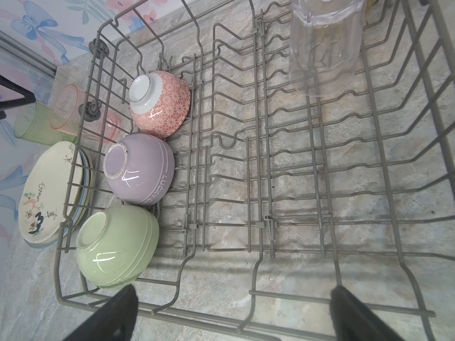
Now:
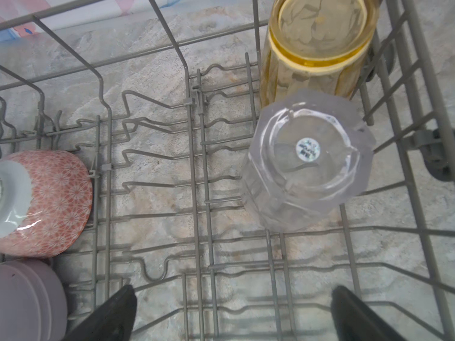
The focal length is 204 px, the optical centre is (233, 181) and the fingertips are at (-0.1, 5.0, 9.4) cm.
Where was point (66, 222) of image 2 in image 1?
[177, 109]
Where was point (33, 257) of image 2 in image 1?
[157, 133]
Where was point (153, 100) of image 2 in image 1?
[231, 32]
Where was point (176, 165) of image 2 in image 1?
[244, 75]
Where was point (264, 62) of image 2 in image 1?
out of view
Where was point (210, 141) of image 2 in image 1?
[268, 52]
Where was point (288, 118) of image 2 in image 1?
out of view
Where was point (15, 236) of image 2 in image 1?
[152, 112]
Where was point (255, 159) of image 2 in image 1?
[295, 7]
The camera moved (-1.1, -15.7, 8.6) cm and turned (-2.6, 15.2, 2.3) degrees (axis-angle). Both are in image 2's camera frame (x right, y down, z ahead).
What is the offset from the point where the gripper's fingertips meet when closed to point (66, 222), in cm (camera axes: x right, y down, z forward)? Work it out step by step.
In image 1: (177, 109)
Lens distortion: small, but non-square pixels can throw off triangulation
Depth ≈ 20.6 cm
Right of the camera ≈ -16.9 cm
Down from the camera ≈ 3.9 cm
From the fingertips = (right, down, depth) - fingertips = (-16.9, 3.9, 20.6) - (-0.1, 5.0, 9.4) = (-16.8, -1.1, 11.2) cm
Between the fingers? no
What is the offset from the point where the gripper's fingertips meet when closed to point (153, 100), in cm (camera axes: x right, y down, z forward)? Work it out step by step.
In image 1: (231, 32)
Lens distortion: small, but non-square pixels can throw off triangulation
Depth ≈ 22.9 cm
Right of the camera ≈ -9.0 cm
Down from the camera ≈ -8.6 cm
From the fingertips = (right, down, depth) - fingertips = (-9.0, -8.6, 22.9) - (-0.1, 5.0, 9.4) = (-8.9, -13.6, 13.5) cm
Between the fingers? no
